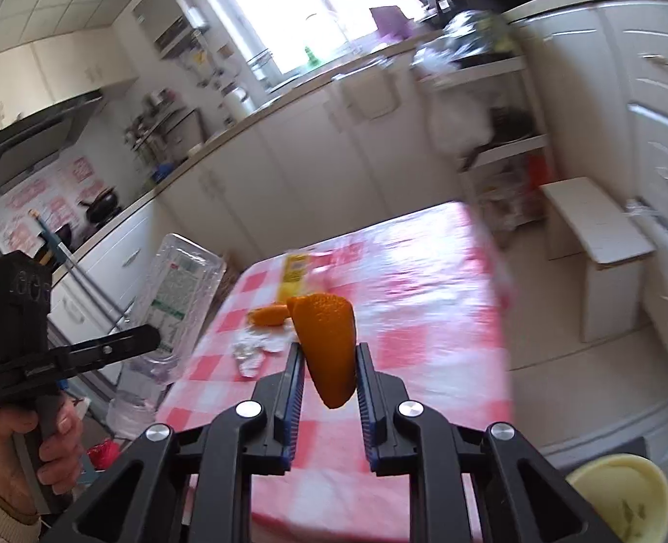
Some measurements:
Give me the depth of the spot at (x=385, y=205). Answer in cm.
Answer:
131.6 cm.
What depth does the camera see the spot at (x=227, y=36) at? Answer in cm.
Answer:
132.7 cm.
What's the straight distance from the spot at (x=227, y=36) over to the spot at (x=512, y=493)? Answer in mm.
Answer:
2091 mm.
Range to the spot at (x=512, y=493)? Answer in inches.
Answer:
1.6 in.
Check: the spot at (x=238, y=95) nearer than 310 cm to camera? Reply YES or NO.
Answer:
YES.
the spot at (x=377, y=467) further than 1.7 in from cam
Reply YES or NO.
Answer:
YES.
